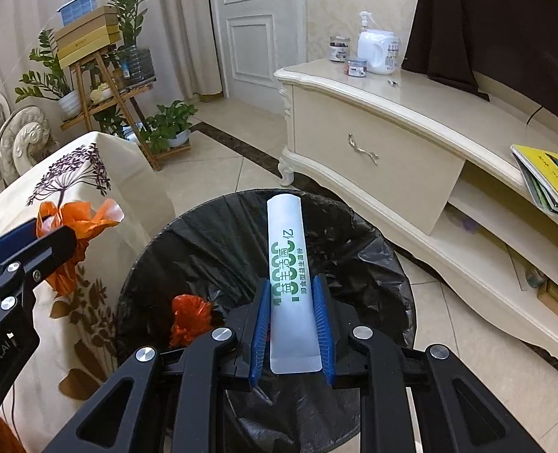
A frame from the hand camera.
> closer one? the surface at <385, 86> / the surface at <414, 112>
surface at <414, 112>
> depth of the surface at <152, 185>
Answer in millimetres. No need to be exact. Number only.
470
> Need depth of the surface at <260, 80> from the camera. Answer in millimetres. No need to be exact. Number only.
1584
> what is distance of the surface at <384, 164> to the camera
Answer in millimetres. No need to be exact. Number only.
668
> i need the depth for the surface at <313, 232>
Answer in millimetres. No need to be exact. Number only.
290
